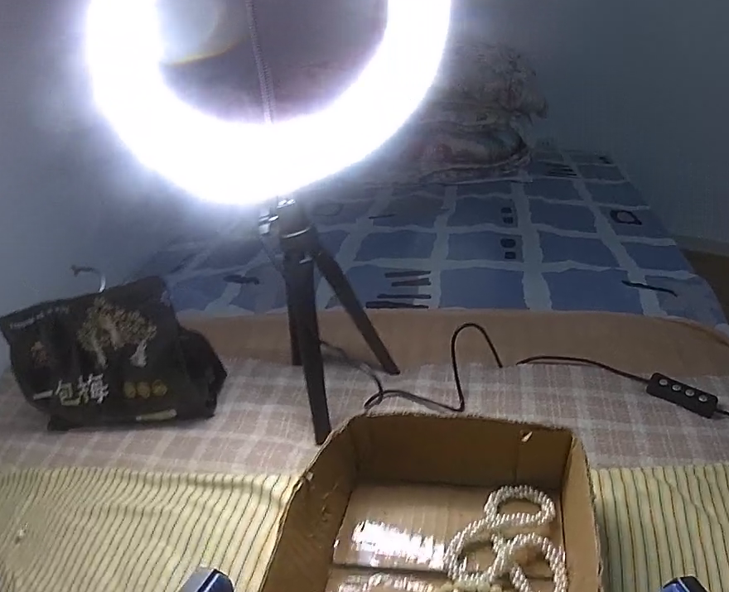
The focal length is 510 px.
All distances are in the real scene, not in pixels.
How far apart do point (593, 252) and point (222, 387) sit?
1.894 feet

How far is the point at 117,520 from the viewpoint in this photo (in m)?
0.364

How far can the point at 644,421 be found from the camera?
38.2cm

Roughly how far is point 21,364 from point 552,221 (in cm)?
83.6

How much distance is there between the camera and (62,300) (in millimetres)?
432

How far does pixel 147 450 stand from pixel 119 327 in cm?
11.8

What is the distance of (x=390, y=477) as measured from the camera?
358 mm

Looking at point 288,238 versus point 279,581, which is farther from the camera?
point 288,238

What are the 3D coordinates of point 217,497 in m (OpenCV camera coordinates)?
(-0.121, 0.153, 0.372)

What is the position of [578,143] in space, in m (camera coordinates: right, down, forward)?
(0.632, -0.506, 1.447)

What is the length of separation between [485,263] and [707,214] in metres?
1.202

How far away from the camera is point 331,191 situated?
113.8cm

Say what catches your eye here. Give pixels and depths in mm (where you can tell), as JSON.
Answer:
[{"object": "box", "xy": [591, 536], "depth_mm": 232}, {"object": "black bag", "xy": [107, 367], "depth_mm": 459}, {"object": "ring light", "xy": [268, 40]}, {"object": "white pearl string", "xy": [509, 545]}]

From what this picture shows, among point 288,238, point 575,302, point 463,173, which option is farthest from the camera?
point 463,173

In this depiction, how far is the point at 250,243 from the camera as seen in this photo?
0.919 meters

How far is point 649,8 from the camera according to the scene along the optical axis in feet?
3.886

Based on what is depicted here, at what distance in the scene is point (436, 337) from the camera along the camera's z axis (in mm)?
536

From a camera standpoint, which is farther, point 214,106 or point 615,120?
point 615,120
